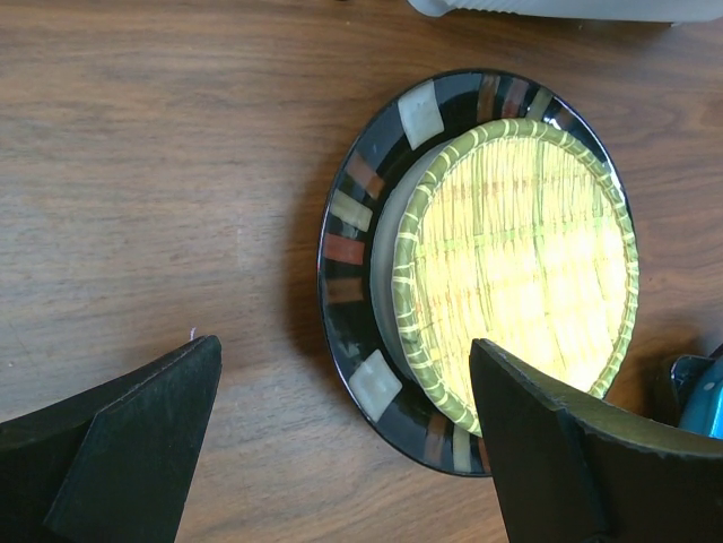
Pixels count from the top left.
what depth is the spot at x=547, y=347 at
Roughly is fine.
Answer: 26 centimeters.
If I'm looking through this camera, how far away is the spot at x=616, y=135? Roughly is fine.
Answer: 34 centimeters.
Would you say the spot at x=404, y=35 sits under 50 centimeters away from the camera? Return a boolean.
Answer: True
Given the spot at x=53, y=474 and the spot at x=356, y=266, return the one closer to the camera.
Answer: The spot at x=53, y=474.
